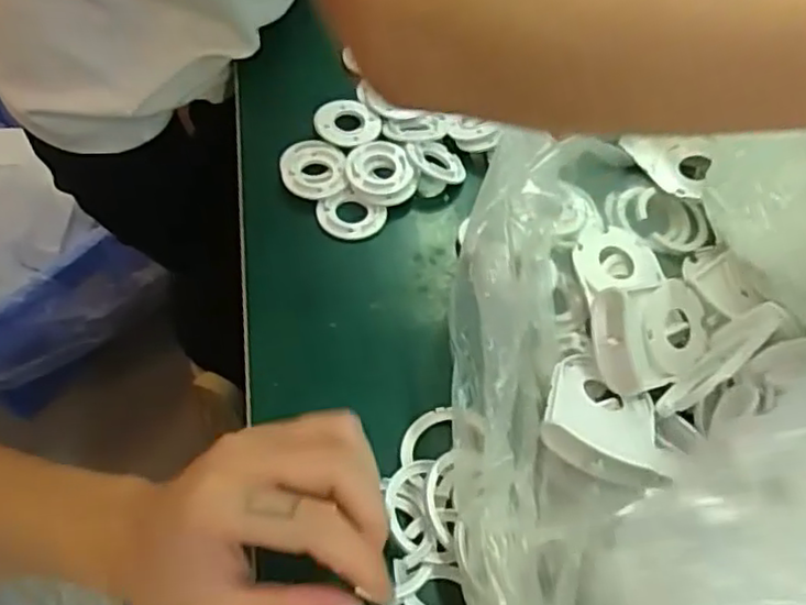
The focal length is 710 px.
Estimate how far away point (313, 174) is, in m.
0.472
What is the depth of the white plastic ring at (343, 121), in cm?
50.3
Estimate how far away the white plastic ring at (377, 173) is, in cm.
47.1
